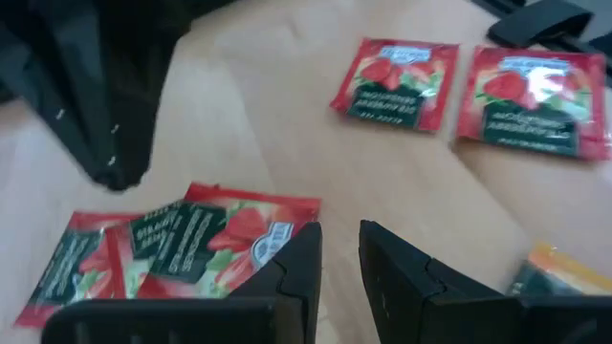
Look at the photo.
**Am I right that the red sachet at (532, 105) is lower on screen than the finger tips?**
no

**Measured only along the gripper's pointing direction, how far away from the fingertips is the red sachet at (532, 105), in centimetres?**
7.0

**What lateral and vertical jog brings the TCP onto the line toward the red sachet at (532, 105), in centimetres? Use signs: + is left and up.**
(-10.8, 3.5)

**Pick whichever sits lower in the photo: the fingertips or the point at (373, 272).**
the point at (373, 272)

